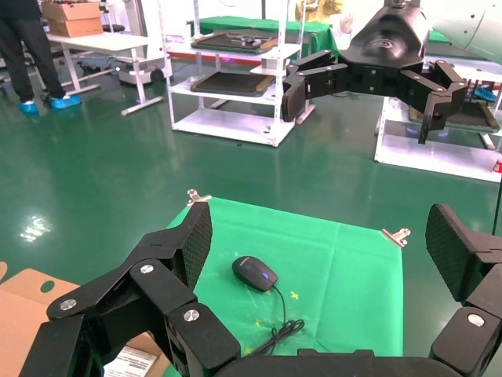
estimated width of the mouse at pixel [252, 271]	5.4 cm
the mouse at pixel [252, 271] camera distance	70.7 cm
the box at pixel [7, 305] depth estimate	63.7 cm
distance between the box at pixel [7, 305] and the mouse at pixel [252, 271]	46.0 cm
